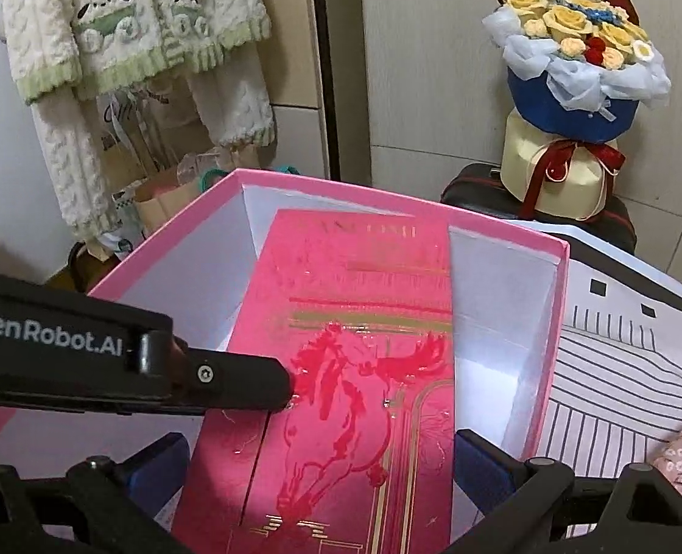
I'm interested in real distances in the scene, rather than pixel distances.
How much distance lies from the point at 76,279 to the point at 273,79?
3.187 ft

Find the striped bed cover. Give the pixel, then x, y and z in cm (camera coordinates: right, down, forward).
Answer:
[653, 351], at (25.0, 5.0, 29.5)

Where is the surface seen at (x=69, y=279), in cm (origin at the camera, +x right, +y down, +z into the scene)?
(-96.6, -1.6, 142.2)

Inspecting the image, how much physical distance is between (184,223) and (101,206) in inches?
29.62

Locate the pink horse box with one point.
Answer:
(349, 375)

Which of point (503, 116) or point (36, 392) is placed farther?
point (503, 116)

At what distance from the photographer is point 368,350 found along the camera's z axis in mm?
157

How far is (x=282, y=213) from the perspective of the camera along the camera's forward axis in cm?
21.5

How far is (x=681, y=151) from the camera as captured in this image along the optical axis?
669 millimetres

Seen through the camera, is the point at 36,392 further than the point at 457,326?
No

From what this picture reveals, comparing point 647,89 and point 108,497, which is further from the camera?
point 647,89

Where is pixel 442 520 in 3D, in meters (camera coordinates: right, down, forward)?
(0.030, 0.069, 0.115)

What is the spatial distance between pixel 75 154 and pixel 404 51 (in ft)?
2.216

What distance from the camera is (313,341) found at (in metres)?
0.161

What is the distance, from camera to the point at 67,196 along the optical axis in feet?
2.665

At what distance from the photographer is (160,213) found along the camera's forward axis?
98.7cm

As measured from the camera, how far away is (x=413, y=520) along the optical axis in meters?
0.115

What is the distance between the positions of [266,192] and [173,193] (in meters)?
0.769

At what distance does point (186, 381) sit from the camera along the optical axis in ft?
0.336
